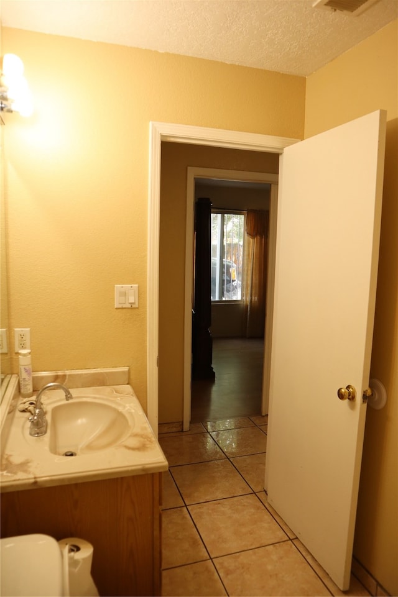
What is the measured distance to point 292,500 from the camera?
6.89 ft

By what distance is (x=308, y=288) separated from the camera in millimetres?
1931

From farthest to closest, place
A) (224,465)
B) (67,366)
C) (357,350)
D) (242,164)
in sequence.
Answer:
(242,164)
(224,465)
(67,366)
(357,350)

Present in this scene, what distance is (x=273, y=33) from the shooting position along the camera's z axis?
175 centimetres

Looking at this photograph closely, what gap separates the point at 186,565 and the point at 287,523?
2.03 feet

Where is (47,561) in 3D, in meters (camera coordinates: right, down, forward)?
(-0.40, 0.70, 1.04)

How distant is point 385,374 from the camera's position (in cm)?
170

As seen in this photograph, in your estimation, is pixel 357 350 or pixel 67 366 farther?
pixel 67 366

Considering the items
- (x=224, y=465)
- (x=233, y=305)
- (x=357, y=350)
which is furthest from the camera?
(x=233, y=305)

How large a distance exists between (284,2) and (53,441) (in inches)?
77.6

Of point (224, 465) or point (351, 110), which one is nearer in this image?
point (351, 110)

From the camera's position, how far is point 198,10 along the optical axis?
5.18 feet

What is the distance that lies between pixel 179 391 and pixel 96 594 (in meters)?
2.03

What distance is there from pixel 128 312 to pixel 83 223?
50 centimetres

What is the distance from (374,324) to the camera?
5.81 ft

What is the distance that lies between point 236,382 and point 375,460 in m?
2.93

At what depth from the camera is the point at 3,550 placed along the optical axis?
1061mm

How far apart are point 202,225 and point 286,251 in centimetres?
309

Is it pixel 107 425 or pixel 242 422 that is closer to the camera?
pixel 107 425

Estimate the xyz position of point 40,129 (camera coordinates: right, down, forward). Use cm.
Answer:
(-74, -79, 181)

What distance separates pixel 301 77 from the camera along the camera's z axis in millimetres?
2180

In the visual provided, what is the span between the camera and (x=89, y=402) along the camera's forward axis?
1.84 metres

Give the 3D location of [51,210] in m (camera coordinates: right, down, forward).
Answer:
(-0.71, -0.42, 1.87)
